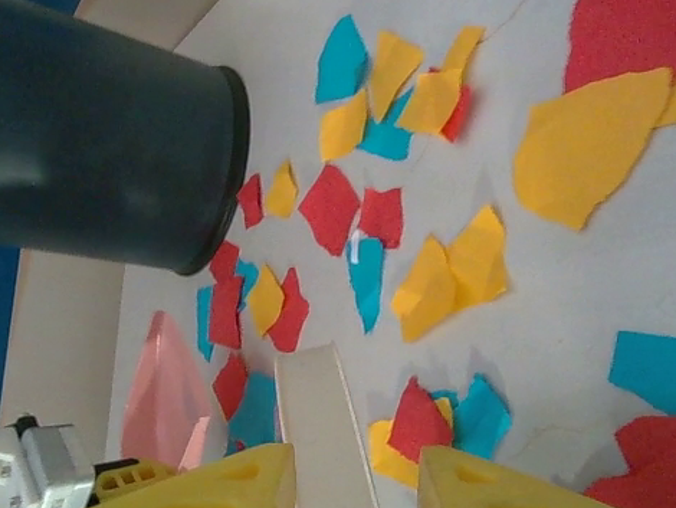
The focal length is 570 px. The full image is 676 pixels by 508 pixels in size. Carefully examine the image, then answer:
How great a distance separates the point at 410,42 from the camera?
36.9cm

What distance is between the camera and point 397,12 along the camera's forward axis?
38.4 centimetres

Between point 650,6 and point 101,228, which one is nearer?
point 650,6

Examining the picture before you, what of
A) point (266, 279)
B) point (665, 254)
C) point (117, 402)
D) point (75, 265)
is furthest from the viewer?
point (75, 265)

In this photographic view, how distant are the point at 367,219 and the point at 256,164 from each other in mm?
185

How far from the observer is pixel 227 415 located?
1.623 feet

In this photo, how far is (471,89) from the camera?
0.317 meters

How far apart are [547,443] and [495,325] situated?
0.199 feet

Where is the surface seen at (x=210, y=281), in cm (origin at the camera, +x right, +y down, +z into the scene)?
(-12.8, 2.8, 57.2)

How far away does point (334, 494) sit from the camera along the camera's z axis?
0.496 feet

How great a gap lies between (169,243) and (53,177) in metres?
0.121

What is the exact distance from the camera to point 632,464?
215 millimetres

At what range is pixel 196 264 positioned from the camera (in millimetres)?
584

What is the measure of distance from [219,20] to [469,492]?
681 millimetres

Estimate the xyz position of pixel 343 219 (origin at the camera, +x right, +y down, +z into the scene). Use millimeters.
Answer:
(4, -24, 399)

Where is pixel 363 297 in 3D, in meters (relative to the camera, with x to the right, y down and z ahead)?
(0.016, 0.028, 0.368)

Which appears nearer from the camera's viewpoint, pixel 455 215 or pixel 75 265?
pixel 455 215

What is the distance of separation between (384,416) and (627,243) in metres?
0.172

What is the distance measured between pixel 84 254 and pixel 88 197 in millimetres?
83

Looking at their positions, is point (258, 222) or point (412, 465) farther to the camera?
point (258, 222)

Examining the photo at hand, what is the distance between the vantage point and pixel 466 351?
0.957 ft

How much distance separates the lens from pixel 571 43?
267 millimetres

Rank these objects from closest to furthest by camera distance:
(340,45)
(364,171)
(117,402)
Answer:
(364,171), (340,45), (117,402)
